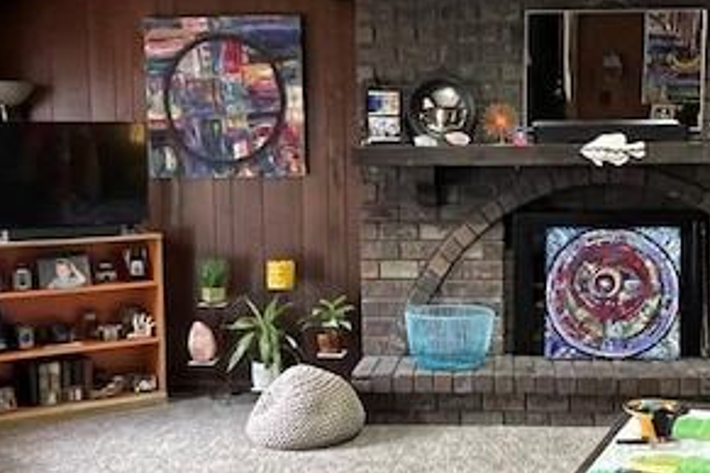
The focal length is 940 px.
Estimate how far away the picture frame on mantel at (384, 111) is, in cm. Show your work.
Edge pixels: (383, 86), (383, 143)
Physical size ≈ 28.6 cm
Size in the image = 143 - 86 = 57 px
Distance = focal length * physical size / size in the image = 940 * 28.6 / 57 = 471.6 cm
